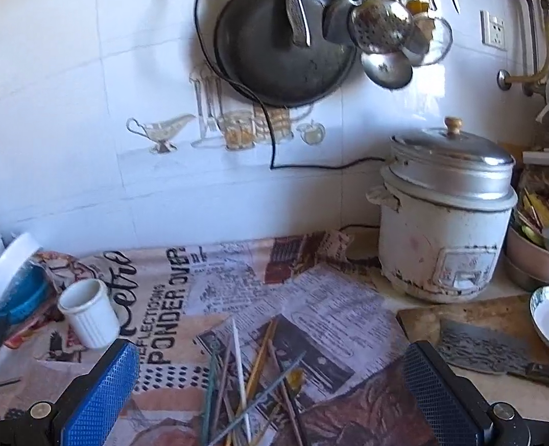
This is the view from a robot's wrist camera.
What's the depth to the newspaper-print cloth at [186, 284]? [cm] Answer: 61.1 cm
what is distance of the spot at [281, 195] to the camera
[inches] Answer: 25.0 in
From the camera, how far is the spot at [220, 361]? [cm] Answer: 42.7 cm
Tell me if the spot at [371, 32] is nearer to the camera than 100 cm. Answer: yes
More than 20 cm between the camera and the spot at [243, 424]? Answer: yes
